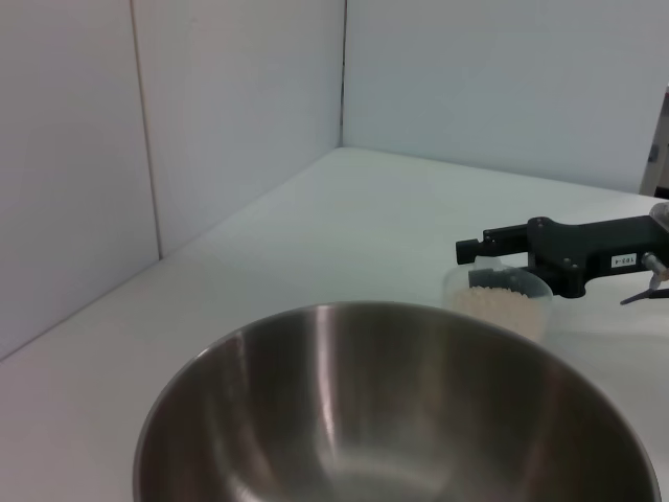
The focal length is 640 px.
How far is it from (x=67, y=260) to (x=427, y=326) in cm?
29.1

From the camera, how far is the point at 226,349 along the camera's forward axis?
33.5 centimetres

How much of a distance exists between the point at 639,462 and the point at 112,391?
326mm

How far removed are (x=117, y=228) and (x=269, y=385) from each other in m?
0.25

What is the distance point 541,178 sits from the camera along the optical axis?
821 millimetres

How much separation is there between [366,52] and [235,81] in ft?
0.86

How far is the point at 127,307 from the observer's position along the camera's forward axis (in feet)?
1.75

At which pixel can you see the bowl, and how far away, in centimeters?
[397,419], 38.4 centimeters

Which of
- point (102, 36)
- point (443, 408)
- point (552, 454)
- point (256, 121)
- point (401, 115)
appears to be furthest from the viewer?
point (401, 115)

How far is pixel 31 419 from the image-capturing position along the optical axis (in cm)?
41.5

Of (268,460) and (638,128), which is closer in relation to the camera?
(268,460)

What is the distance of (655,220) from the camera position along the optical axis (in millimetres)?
469

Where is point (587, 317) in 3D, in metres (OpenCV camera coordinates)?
(0.216, 0.053, 0.533)

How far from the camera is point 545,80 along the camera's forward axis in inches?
30.30

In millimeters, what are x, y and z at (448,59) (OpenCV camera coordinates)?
(152, -245, 804)

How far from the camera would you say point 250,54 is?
653 mm

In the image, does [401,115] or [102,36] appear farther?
[401,115]

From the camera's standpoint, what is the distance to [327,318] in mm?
373

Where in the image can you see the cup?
[502, 307]
